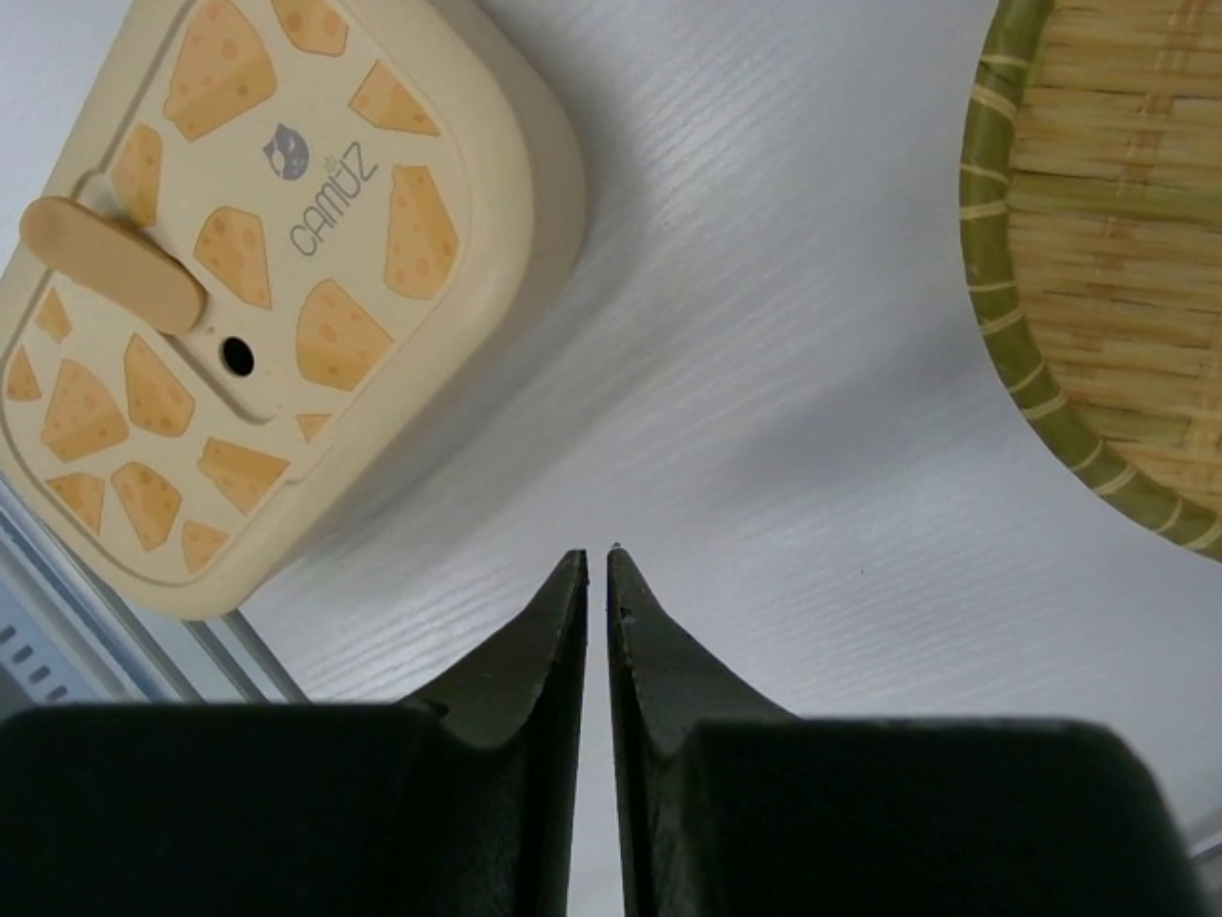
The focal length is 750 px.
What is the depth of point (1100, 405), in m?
0.157
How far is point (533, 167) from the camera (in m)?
0.144
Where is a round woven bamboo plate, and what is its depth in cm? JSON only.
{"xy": [1093, 144], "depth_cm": 14.4}
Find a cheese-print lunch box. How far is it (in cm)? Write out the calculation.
Location: (312, 201)
Opposite edges: (90, 96), (415, 419)
Size in the image = sqrt((415 - 90)^2 + (419 - 96)^2) = 458 px
Actual size: about 10.1 cm
Depth = focal length * actual size / size in the image = 750 * 10.1 / 458 = 16.5 cm
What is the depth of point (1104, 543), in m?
0.184
